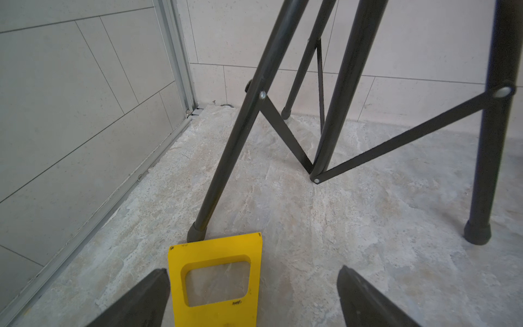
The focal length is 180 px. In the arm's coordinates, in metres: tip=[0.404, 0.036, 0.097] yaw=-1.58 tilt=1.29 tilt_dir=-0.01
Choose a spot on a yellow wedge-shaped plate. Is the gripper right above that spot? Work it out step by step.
Yellow wedge-shaped plate: pixel (206, 253)
Where the gripper would land: (255, 312)
Error right in the picture ≈ -0.048 m
Error up in the picture ≈ 0.045 m
Picture right, in the arm's axes = (cos(yaw), sin(yaw)) = (cos(-1.58), sin(-1.58)) = (-0.009, -1.000)
Picture up, in the arm's axes = (-sin(yaw), cos(yaw)) = (1.000, -0.009)
Move = error right × picture right + error up × picture up = -0.048 × (-0.009, -1.000) + 0.045 × (1.000, -0.009) = (0.045, 0.048) m
Goal = tip + move = (0.404, 0.036) + (0.045, 0.048) = (0.449, 0.084) m
Distance to move = √(0.045² + 0.048²) = 0.066 m
Lined up (within 0.02 m)? 0.066 ≥ 0.02, so no
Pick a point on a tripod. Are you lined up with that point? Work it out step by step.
Tripod: pixel (355, 55)
Where the gripper would land: (255, 312)
Error right in the picture ≈ 0.083 m
Error up in the picture ≈ 0.133 m
Picture right, in the arm's axes = (cos(yaw), sin(yaw)) = (cos(-1.58), sin(-1.58)) = (-0.009, -1.000)
Picture up, in the arm's axes = (-sin(yaw), cos(yaw)) = (1.000, -0.009)
Move = error right × picture right + error up × picture up = 0.083 × (-0.009, -1.000) + 0.133 × (1.000, -0.009) = (0.132, -0.084) m
Goal = tip + move = (0.404, 0.036) + (0.132, -0.084) = (0.536, -0.048) m
Distance to move = √(0.132² + (-0.084)²) = 0.156 m
Lined up (within 0.02 m)? 0.156 ≥ 0.02, so no
